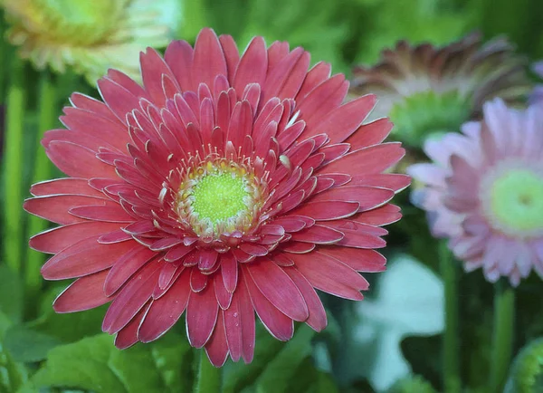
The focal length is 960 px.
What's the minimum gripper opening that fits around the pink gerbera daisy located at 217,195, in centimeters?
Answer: Something like 10.0 cm.
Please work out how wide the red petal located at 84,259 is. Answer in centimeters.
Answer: Close to 0.8 cm.
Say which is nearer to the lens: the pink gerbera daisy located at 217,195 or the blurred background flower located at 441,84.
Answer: The pink gerbera daisy is in front.
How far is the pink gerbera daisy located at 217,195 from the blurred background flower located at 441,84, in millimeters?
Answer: The distance is about 130 mm.
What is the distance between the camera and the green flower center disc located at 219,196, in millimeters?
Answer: Roughly 272 mm from the viewpoint.
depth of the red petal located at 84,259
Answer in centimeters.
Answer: The depth is 24.4 cm.
